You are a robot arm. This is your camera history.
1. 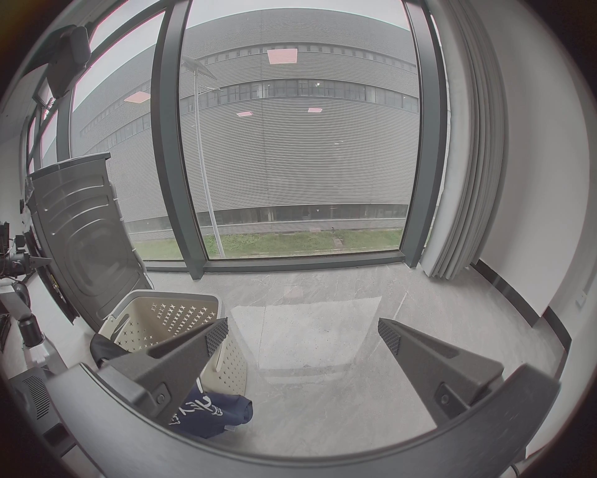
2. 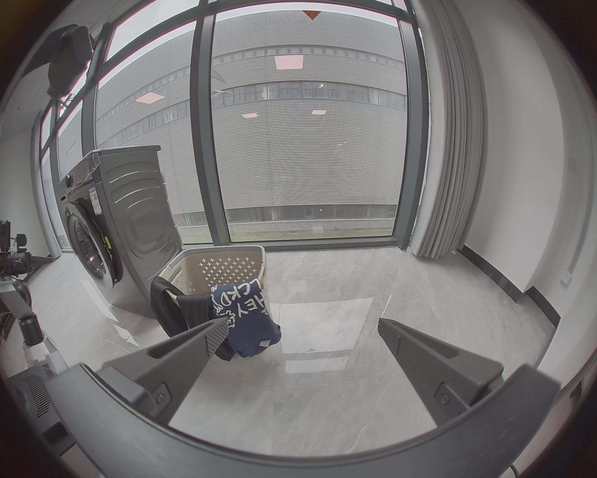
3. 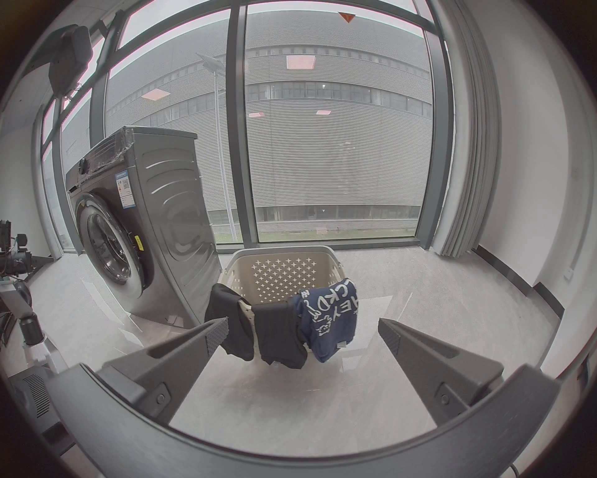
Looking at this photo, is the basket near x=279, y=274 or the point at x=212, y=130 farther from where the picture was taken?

the point at x=212, y=130

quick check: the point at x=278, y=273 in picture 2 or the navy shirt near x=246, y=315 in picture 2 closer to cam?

the navy shirt near x=246, y=315 in picture 2

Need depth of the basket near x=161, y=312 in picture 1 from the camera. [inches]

16.3 in

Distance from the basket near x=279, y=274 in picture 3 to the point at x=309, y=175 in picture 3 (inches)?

28.8 in

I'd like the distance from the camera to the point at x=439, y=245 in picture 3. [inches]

42.2 in

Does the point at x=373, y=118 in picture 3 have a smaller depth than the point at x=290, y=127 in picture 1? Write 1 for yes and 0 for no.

0

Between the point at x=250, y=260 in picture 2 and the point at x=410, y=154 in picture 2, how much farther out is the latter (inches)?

12.6 in

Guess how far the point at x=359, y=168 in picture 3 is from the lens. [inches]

41.8 in

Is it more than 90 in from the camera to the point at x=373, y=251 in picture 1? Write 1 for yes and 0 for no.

0

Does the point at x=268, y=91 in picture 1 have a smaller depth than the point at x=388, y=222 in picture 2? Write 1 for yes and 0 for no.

1

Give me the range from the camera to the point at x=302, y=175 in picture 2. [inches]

43.0 in

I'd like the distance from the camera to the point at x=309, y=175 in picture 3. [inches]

42.4 in

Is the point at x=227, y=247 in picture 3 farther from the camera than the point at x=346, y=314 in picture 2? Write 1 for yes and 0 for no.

1

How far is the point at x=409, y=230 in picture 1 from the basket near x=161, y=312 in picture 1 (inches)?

54.9 in

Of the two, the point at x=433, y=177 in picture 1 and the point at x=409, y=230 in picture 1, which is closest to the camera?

the point at x=433, y=177 in picture 1

